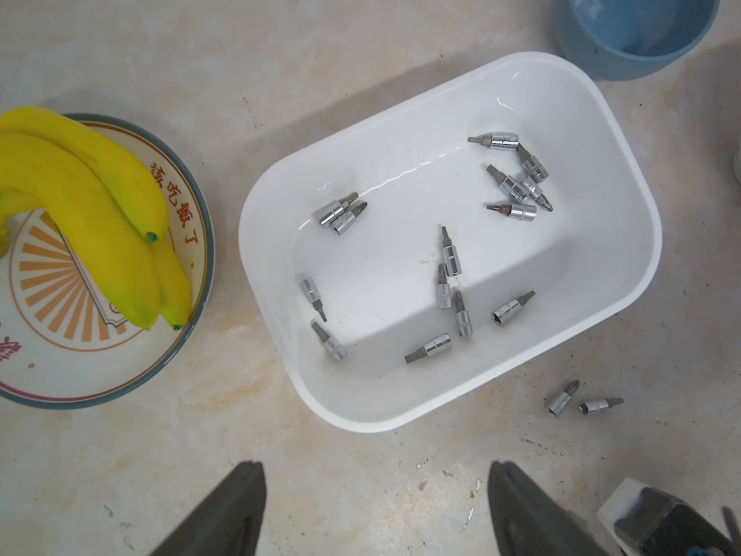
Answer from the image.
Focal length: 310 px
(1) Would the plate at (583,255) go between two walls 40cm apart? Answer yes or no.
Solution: yes
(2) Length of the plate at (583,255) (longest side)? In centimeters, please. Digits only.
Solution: 24
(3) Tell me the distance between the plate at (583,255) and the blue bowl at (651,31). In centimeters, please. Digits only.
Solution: 18
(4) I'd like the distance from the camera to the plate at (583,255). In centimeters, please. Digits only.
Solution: 23
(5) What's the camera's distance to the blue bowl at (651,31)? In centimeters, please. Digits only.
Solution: 24
